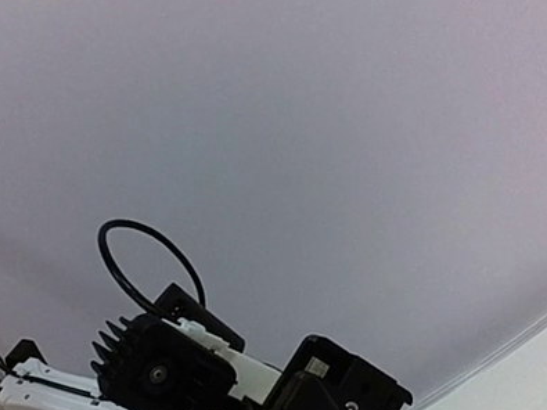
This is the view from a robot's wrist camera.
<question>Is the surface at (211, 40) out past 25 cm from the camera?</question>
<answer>yes</answer>
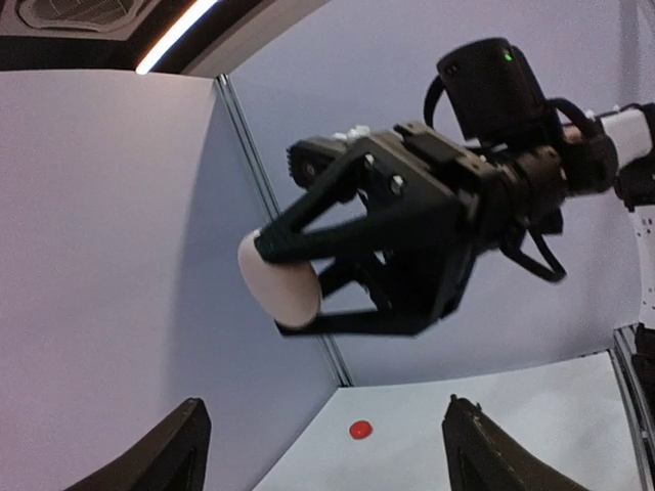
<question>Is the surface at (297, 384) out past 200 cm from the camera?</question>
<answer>no</answer>
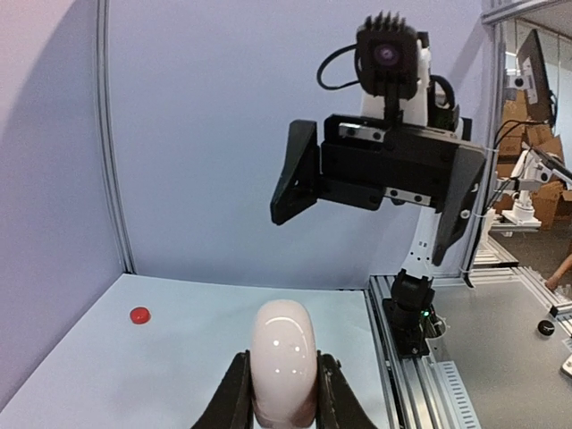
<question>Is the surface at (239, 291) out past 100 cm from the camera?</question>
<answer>no</answer>
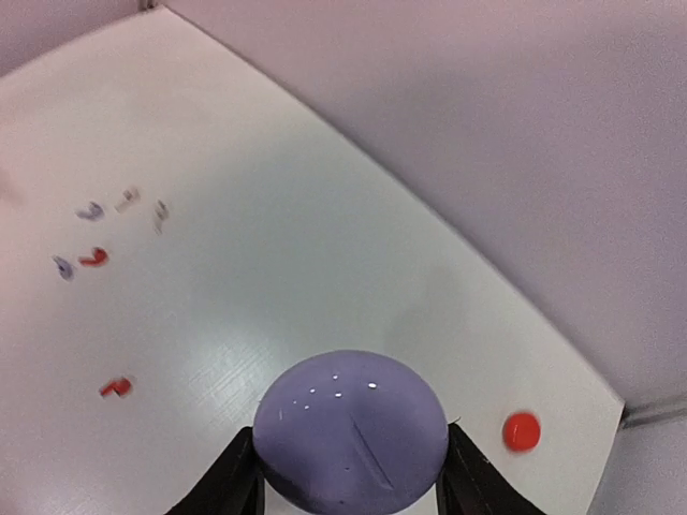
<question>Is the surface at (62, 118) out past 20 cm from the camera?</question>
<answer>yes</answer>
